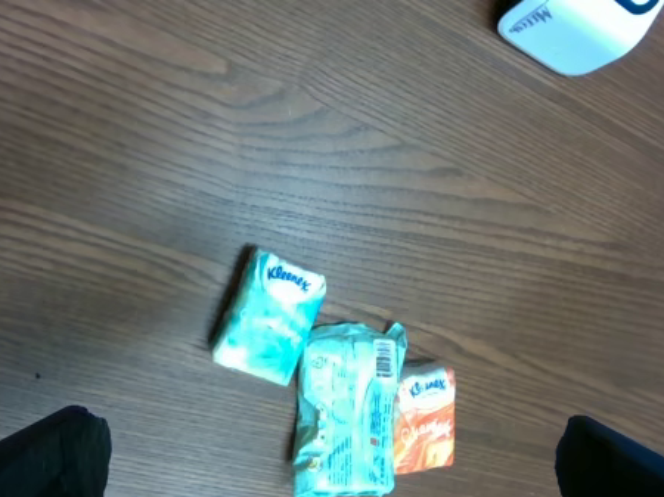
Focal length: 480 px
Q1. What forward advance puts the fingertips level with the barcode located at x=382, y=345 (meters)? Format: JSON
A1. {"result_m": 0.202}

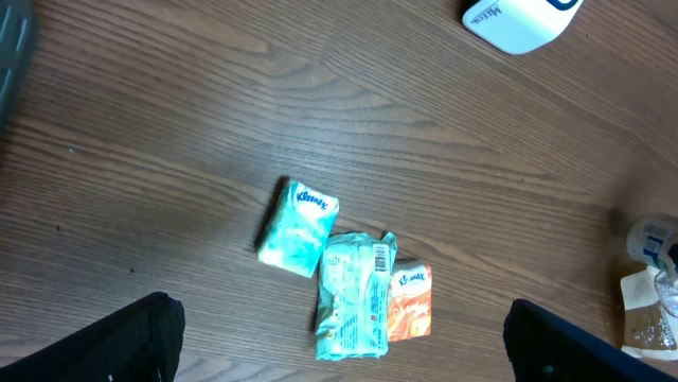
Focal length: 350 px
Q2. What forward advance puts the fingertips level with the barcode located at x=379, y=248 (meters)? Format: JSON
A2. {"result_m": 0.202}

